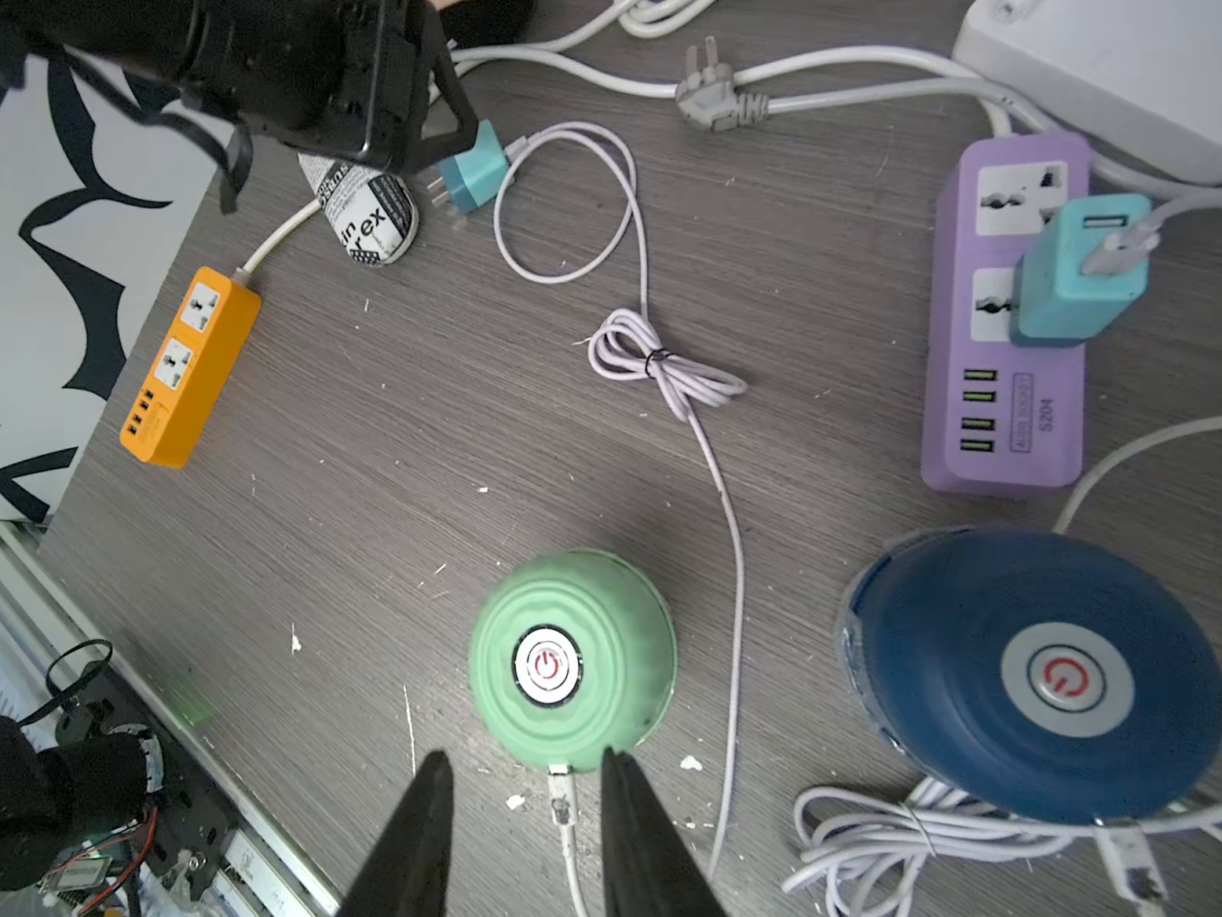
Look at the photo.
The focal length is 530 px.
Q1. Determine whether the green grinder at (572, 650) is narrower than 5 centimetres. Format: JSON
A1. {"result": false}

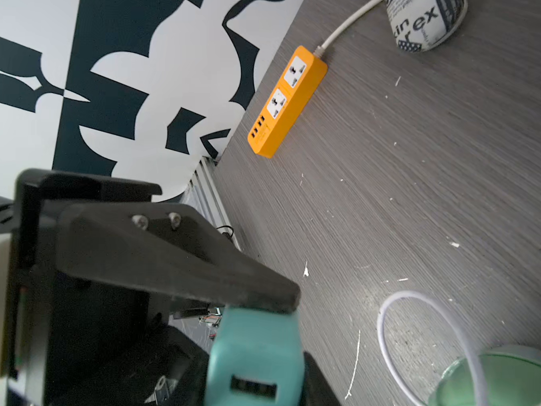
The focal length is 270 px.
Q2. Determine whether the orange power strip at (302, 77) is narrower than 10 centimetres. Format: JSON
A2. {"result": true}

